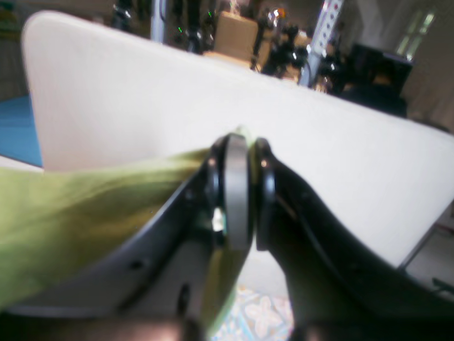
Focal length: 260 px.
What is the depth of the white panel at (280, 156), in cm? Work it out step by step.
Physical size ≈ 70.9 cm
Edge pixels: (28, 83), (447, 206)
Size in pixels = √((447 - 28)² + (206 - 83)²) = 437 px
Distance from the camera = focal length × physical size / size in pixels = 260 × 70.9 / 437 = 42.2 cm
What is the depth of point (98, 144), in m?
0.475
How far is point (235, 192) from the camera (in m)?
0.094
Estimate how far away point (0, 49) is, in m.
1.273
